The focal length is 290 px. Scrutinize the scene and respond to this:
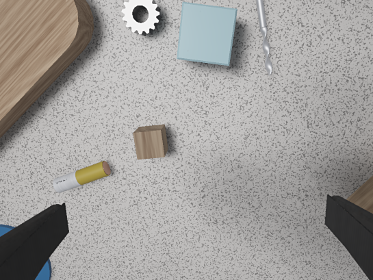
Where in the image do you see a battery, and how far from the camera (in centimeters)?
(81, 176), 26.0 centimeters

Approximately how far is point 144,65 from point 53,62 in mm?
69

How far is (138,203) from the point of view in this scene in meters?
0.28

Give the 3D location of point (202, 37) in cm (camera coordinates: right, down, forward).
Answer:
(1.1, -7.1, 20.1)

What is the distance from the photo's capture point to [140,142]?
0.24 meters

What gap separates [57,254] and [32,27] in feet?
0.71

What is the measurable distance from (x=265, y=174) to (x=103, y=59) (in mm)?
175

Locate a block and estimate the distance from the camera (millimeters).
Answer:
(206, 33), 200 millimeters

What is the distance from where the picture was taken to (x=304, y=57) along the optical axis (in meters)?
0.23

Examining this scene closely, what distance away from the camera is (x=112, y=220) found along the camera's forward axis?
286 millimetres

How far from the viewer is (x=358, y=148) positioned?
252mm

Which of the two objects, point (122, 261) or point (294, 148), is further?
point (122, 261)

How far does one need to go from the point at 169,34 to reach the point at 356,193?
0.22m

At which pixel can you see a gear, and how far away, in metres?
[134, 12], 0.224 metres

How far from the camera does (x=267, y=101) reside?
0.808 ft

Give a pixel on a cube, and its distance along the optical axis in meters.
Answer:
(150, 142), 0.238 meters

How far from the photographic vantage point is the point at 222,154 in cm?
26.1

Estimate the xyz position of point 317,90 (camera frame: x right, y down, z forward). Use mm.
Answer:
(111, -42, 241)

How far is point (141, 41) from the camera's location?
0.24 m
